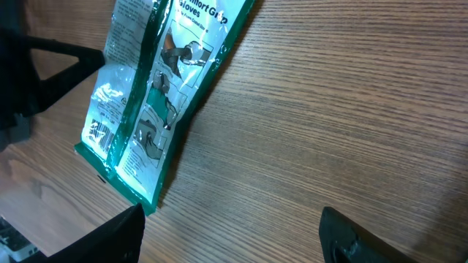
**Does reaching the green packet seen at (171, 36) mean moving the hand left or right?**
Left.

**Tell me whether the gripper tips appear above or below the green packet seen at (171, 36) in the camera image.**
Below.

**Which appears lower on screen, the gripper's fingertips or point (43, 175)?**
The gripper's fingertips.

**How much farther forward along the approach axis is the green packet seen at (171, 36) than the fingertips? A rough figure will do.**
6 inches.

